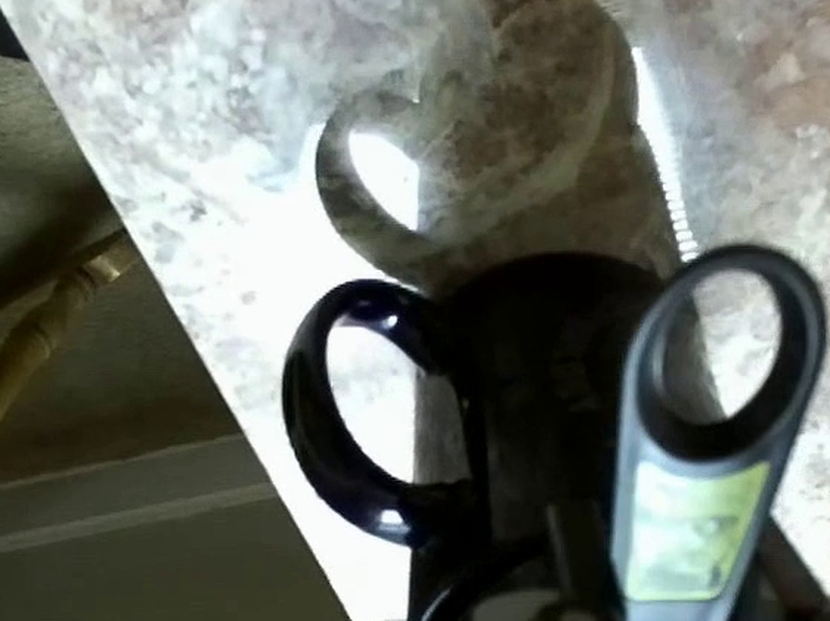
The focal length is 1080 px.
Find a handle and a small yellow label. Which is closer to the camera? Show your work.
Handle: at (408, 512), depth ≈ 22.3 cm
Small yellow label: at (690, 508), depth ≈ 14.1 cm
Depths: 14.1 < 22.3
Closer: small yellow label
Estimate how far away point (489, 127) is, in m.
0.25
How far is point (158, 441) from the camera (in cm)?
110.6
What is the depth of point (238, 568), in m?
0.98
